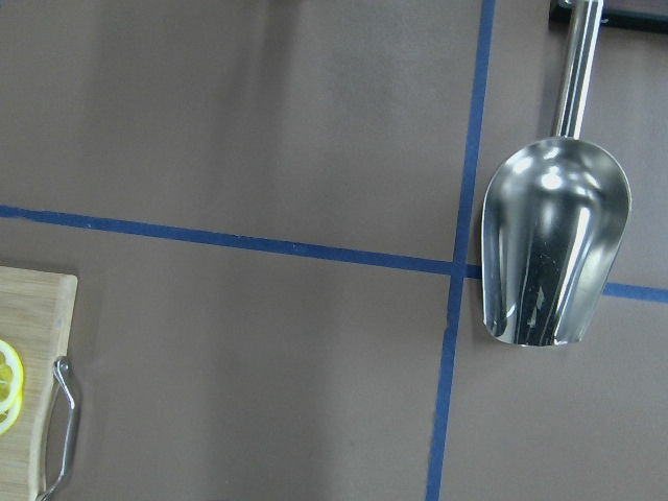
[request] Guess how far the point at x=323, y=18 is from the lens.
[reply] 38.0 cm
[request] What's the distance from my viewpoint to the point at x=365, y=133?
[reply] 37.2 cm
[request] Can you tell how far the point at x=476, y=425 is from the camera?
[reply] 35.2 cm
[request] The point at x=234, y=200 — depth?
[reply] 37.2 cm
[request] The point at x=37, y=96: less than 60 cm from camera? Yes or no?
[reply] Yes
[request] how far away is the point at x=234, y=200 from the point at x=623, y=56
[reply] 31.7 cm
